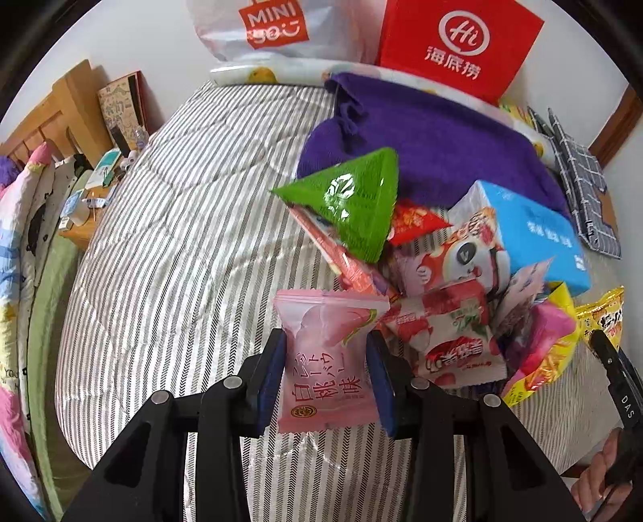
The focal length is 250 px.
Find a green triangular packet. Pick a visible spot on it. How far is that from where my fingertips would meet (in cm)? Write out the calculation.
Where the fingertips would meet: pixel (326, 337), depth ≈ 13.1 cm
Green triangular packet: pixel (354, 200), depth ≈ 14.4 cm
Ahead = object depth − fingertip depth = 14.4 − 13.1 = 1.3 cm
Right of the fingertips ≈ 1.7 cm
Down from the fingertips ≈ -7.9 cm
Distance = √(ahead² + right² + down²) = √(1.3² + 1.7² + (-7.9)²) = 8.2 cm
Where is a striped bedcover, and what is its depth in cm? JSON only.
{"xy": [181, 249], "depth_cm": 17.3}
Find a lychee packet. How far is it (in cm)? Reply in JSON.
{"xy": [449, 337], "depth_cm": 12.0}
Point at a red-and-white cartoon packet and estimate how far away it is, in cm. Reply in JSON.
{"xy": [454, 257], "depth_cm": 13.2}
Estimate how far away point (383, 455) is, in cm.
13.0
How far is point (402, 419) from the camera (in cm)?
6.2
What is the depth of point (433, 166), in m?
0.237
